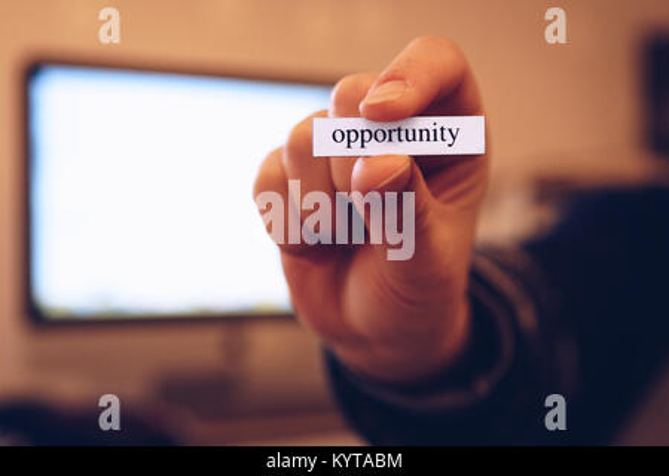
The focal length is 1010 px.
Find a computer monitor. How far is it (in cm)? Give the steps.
Position in the image: (152, 192)
Opposite edges: (30, 272), (327, 85)
Size in the image = sqrt((327 - 30)^2 + (272 - 85)^2) = 351 px
Real size: about 44.0 cm
Depth = focal length * real size / size in the image = 1010 * 44.0 / 351 = 126.6 cm
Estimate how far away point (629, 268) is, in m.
1.207
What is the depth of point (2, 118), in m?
1.304
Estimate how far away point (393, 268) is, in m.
0.688
